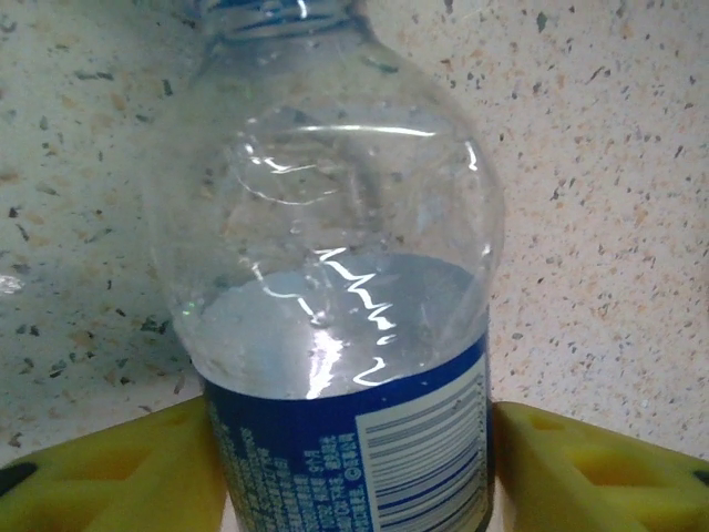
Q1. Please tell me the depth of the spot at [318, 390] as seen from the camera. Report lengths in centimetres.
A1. 6.1

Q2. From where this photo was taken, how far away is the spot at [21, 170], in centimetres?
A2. 8.0

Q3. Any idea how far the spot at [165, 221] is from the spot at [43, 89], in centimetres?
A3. 3.1

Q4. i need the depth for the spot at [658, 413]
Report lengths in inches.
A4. 7.5

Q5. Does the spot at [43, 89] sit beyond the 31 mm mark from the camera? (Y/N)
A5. Y.

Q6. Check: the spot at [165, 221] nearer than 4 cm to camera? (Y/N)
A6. N.

